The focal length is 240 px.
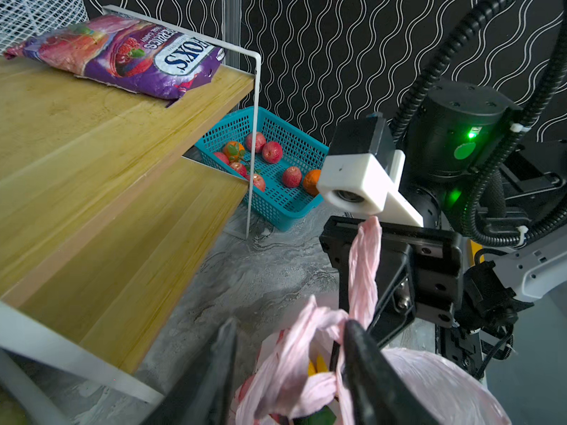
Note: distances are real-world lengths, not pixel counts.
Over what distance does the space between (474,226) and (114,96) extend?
1.125 feet

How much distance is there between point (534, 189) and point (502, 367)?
42.9 cm

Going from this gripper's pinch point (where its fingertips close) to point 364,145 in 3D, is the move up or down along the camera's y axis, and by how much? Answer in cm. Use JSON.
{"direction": "up", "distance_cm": 7.9}

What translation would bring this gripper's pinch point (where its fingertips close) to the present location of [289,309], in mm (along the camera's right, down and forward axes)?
(10, 125, 367)

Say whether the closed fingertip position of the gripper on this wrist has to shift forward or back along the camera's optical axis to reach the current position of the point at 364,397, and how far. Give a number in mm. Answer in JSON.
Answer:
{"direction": "back", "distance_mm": 38}

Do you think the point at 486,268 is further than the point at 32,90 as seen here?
Yes

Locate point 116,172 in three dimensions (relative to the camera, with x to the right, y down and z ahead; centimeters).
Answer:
(-10.9, -2.5, 15.8)

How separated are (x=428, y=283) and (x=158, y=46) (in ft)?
0.99

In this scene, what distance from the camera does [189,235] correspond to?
0.34 metres

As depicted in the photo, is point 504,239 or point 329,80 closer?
point 504,239

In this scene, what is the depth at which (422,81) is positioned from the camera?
5.40 inches

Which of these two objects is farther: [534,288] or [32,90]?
[534,288]

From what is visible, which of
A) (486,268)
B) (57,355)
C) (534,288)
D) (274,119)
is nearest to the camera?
(57,355)

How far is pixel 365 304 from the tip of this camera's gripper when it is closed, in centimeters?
4.1

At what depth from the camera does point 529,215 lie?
0.22m

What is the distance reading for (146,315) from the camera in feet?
0.88

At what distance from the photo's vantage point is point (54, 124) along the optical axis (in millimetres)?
175

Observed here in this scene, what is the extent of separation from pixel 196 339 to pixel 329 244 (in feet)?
1.07

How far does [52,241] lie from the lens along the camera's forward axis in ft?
0.41

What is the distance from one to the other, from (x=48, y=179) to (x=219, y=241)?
39.1cm

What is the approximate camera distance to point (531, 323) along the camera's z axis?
1.709 ft

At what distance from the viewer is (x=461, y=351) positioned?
445 mm

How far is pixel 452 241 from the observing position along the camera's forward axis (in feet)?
0.50

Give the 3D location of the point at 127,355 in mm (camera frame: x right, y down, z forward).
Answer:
(-152, 130, 245)

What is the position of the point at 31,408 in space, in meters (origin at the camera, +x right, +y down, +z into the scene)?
(-0.250, 0.182, 0.256)

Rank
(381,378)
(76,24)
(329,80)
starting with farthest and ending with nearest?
1. (329,80)
2. (76,24)
3. (381,378)

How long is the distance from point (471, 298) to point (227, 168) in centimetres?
51.9
